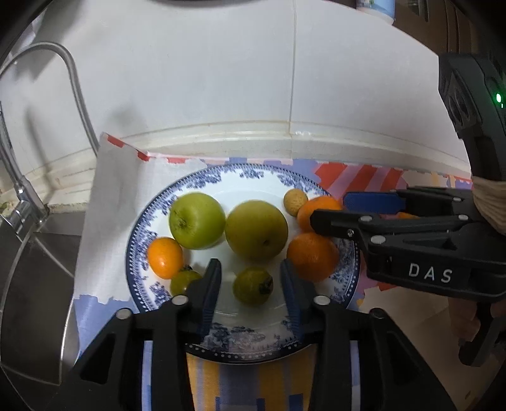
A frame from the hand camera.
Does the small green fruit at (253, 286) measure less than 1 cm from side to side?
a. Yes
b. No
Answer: b
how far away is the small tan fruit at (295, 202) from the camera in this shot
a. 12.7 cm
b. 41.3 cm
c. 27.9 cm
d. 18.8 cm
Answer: d
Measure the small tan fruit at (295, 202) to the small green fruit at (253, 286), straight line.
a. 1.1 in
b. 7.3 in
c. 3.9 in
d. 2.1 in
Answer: c
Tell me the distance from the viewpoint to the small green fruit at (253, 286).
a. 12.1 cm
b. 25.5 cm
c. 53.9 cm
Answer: a
